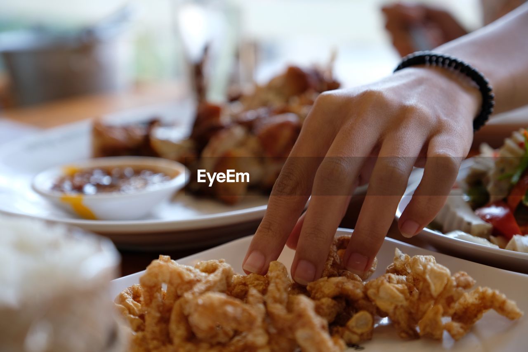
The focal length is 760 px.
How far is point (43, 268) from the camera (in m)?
0.244
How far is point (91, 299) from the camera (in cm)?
24.5
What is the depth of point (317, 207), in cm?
34.3
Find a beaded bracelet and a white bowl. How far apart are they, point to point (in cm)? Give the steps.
Beaded bracelet: pixel (461, 69), depth: about 42.0 cm
White bowl: pixel (113, 199), depth: about 48.3 cm
Offset in the image plane: about 21.9 cm
Depth offset = 48.3 - 42.0 = 6.3 cm
Distance = sqrt(offset in the image plane^2 + depth offset^2) = sqrt(21.9^2 + 6.3^2) = 22.8 cm
